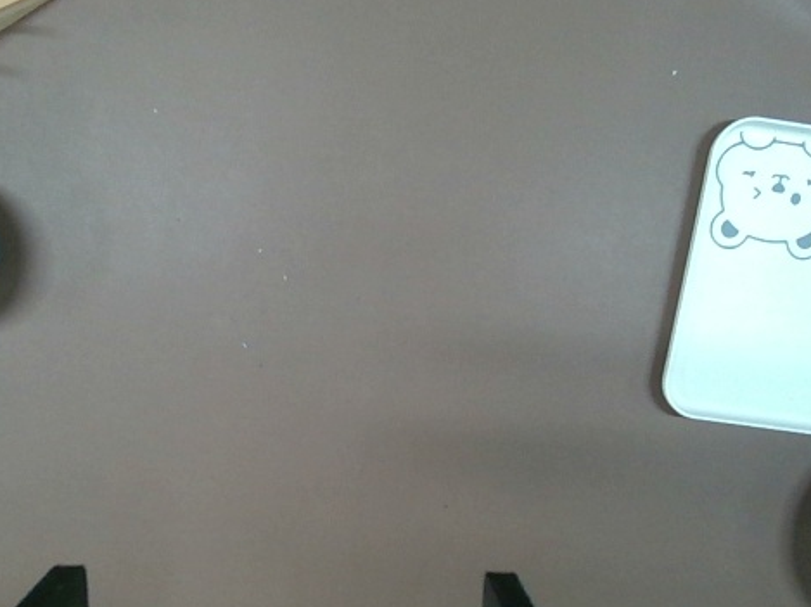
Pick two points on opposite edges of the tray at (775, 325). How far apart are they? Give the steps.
Actual size ≈ 27.1 cm
Edges: (767, 428), (807, 124)
Size in the image = √((807 − 767)² + (428 − 124)²) = 307 px
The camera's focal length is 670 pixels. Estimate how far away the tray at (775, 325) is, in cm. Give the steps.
Depth = focal length × actual size / size in the image = 670 × 27.1 / 307 = 59.1 cm
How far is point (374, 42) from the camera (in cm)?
57.1
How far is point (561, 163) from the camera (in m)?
0.59
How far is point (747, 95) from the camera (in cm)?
57.9
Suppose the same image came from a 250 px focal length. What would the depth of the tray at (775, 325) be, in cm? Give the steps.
Depth = focal length × actual size / size in the image = 250 × 27.1 / 307 = 22.1 cm
